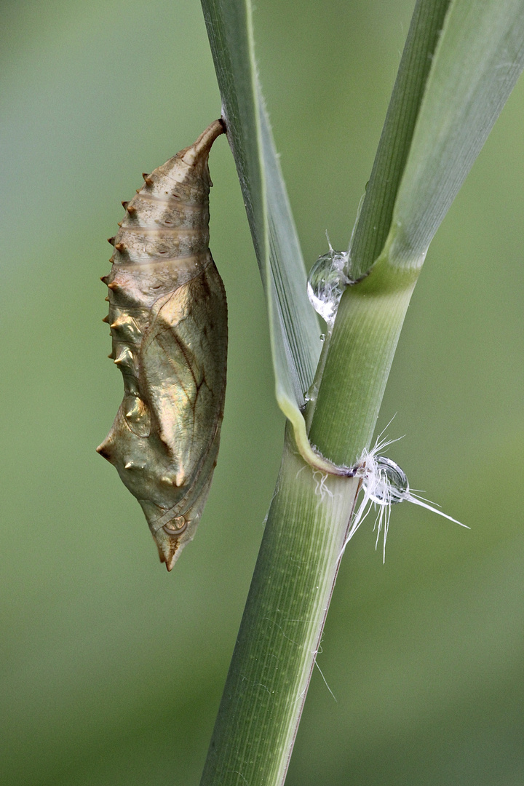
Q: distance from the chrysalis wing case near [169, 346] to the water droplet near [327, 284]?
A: About 1.0 centimeters.
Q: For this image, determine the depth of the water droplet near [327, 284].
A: I'd estimate 4.4 centimeters.
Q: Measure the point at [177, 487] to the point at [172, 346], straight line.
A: roughly 0.8 centimeters
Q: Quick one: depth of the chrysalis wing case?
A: The depth is 4.8 centimeters.
